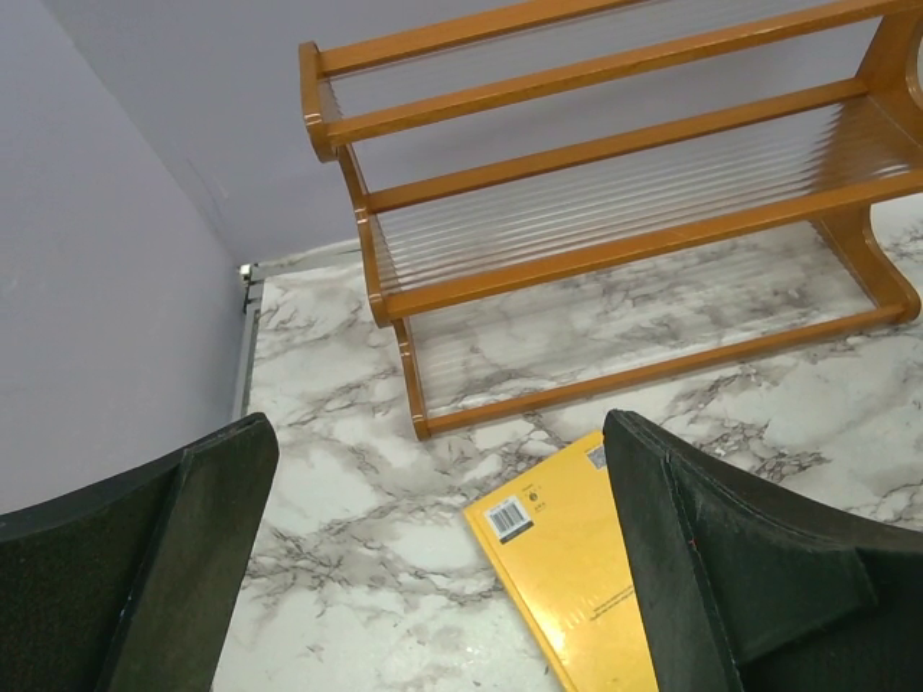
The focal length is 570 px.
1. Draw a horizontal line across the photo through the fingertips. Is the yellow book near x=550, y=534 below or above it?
below
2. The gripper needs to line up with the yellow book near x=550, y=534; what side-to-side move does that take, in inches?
right 3.1
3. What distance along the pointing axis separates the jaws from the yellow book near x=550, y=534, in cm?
10.7
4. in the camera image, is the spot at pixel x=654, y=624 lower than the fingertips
yes
